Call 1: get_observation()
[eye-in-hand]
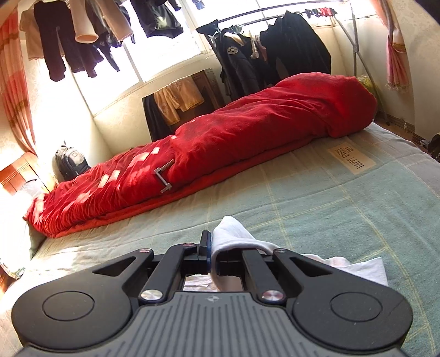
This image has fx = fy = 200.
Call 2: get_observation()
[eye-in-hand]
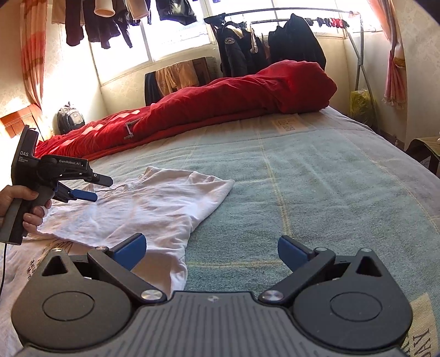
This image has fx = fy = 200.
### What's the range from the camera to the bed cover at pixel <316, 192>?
The bed cover at pixel <316, 192> sits about 24 centimetres away.

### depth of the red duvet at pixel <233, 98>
Estimated at 61 centimetres.

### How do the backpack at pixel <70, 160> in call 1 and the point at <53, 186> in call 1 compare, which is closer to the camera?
Looks like the point at <53, 186> in call 1.

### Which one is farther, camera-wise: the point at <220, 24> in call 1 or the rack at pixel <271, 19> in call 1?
the rack at pixel <271, 19> in call 1

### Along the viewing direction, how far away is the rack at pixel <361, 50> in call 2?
I'd estimate 123 centimetres.

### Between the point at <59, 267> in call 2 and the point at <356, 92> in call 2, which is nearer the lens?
The nearer one is the point at <59, 267> in call 2.

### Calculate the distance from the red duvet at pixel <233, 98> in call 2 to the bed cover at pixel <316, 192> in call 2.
roughly 48 centimetres

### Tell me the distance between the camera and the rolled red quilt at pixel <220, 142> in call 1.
Roughly 59 centimetres.

